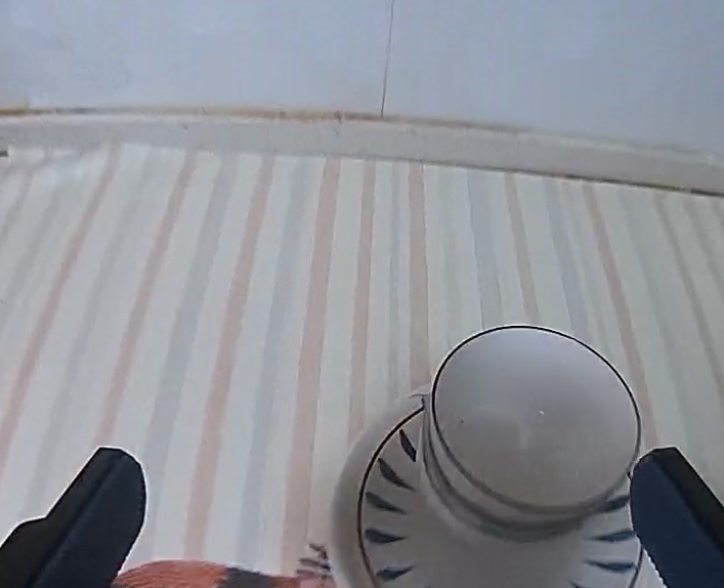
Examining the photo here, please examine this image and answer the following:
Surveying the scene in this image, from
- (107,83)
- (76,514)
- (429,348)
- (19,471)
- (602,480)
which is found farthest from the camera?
(107,83)

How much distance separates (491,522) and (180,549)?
209mm

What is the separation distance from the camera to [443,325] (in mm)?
504

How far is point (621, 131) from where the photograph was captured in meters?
0.593

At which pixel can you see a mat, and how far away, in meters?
[217, 316], 0.495 meters

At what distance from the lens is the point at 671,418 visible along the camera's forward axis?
459 millimetres

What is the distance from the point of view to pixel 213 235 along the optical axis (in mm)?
546

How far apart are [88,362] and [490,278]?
343 millimetres

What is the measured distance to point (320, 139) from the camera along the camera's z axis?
0.603 metres

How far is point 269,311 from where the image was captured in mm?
501

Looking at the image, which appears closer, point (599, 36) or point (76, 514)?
point (76, 514)

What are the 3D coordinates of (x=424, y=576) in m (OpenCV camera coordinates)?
(0.037, 0.174, 0.357)

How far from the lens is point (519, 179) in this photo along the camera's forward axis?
619mm

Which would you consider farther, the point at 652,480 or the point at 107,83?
the point at 107,83

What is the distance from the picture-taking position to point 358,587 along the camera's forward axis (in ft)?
1.088

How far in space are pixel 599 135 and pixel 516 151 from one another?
9.2 cm

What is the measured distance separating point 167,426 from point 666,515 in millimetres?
390

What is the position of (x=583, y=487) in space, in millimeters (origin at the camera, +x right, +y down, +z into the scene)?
(113, 100, 297)
